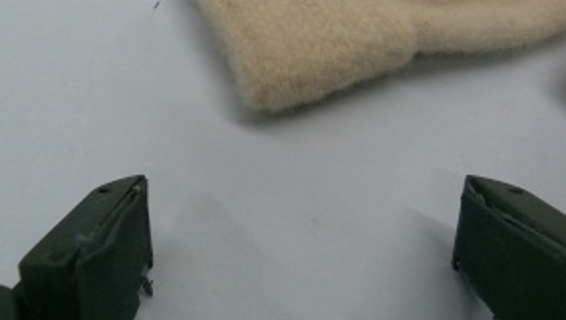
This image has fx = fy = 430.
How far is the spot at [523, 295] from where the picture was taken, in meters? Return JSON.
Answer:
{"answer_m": 0.072}
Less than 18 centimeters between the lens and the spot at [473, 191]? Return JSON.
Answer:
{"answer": true}
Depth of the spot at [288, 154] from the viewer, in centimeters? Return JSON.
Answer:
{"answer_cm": 12.1}
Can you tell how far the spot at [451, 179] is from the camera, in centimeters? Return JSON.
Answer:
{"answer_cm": 11.8}
